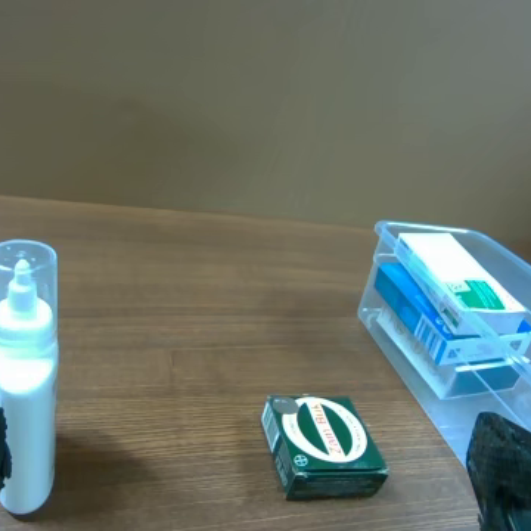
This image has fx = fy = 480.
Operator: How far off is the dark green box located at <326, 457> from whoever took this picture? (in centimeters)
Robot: about 28.6 centimeters
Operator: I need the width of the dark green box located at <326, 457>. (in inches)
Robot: about 2.6 inches
